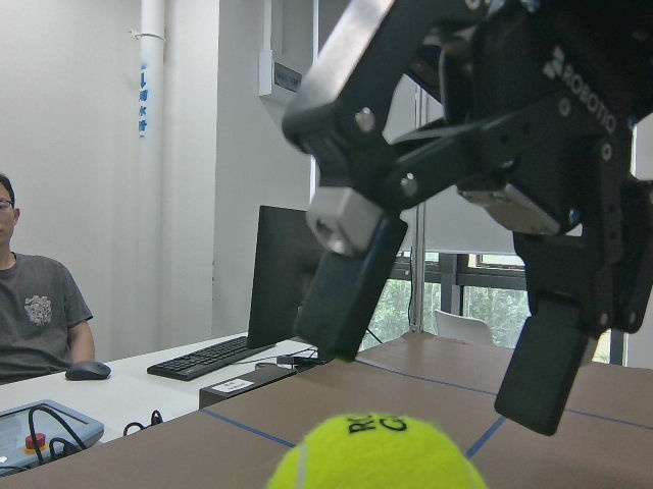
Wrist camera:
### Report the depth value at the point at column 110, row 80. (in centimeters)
around 260.7 centimeters

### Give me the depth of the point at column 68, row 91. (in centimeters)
around 242.9 centimeters

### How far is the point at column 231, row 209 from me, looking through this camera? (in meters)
around 2.515 meters

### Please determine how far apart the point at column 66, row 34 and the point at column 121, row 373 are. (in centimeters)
around 198.8 centimeters

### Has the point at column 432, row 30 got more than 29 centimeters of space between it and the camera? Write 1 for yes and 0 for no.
0

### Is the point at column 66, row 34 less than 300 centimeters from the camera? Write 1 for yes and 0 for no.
1

